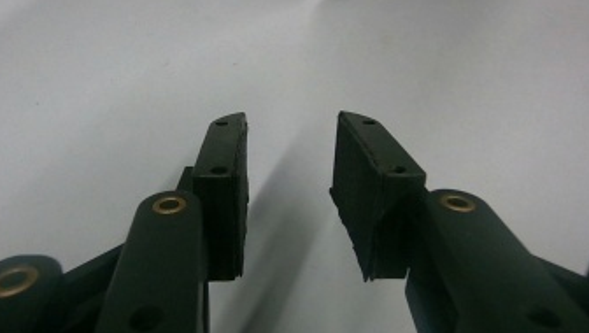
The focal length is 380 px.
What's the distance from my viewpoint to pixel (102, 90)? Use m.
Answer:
0.130 m
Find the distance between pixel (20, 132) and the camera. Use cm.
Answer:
11.8 cm
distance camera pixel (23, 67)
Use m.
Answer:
0.128 m
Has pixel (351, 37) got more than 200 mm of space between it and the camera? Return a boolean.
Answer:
false
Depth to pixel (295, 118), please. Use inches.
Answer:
5.5 in
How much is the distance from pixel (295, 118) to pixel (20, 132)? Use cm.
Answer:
9.3 cm
